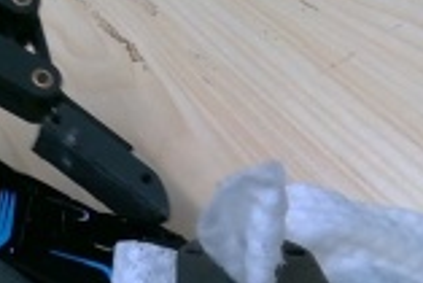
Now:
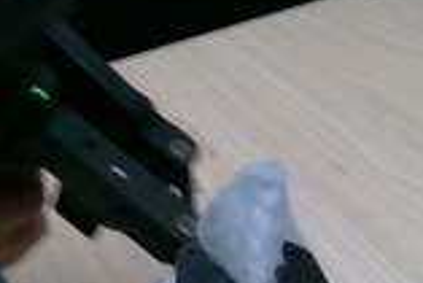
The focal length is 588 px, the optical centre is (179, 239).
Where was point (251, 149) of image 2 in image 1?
out of view
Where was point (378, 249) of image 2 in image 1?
[356, 99]
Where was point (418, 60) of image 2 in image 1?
out of view
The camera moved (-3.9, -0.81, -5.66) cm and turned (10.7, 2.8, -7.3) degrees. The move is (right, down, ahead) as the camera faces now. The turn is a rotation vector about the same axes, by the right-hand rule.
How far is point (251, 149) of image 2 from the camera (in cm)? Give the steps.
In image 1: out of view, so can't triangulate
Estimated depth ≈ 37.7 cm
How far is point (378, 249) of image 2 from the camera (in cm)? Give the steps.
In image 1: (356, 99)
Lens distortion: small
Corrected for the turn = (356, 99) rotated by (-10.7, -2.8, 7.3) degrees = (330, 233)
Disparity in x = 330 - 378 = -48 px
Pixels from centre = 330 - 179 = 151 px
Depth = (focal length * move right - pixels from centre * move ahead) / disparity = (588 * (-3.9) - 151 * (-5.66)) / (-48) = (-2293.2 - (-854.66)) / (-48) = -1438.54 / (-48) = 30.0 cm
